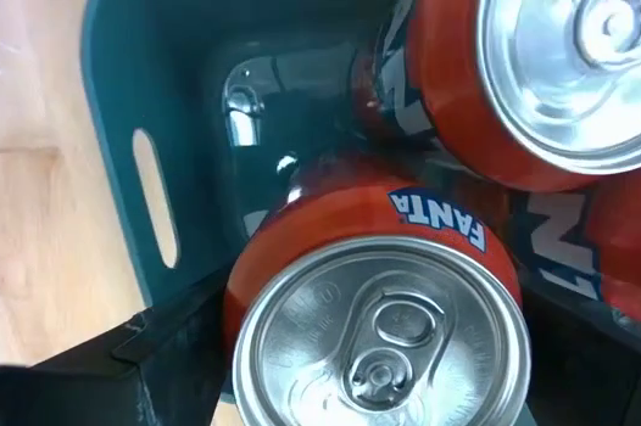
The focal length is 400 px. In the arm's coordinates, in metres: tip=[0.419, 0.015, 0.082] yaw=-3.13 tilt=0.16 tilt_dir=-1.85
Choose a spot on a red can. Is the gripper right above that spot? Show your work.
Red can: at (382, 328)
Spot straight below the gripper: (375, 285)
Gap right in the picture ≈ -0.004 m
Gap up in the picture ≈ 0.006 m (measured in the arm's xy plane; from this camera angle, the point appears below the landing spot)
Picture right, in the arm's axes = (cos(yaw), sin(yaw)) = (cos(-3.13), sin(-3.13)) = (-1.000, -0.012)
Picture up, in the arm's axes = (-sin(yaw), cos(yaw)) = (0.012, -1.000)
Move = gap right × picture right + gap up × picture up = -0.004 × (-1.000, -0.012) + 0.006 × (0.012, -1.000) = (0.004, -0.006) m
Target = tip + move = (0.419, 0.015) + (0.004, -0.006) = (0.423, 0.009) m
Length of the move = √(0.004² + (-0.006)²) = 0.007 m
Lined up (within 0.02 m)? 0.007 < 0.02, so yes
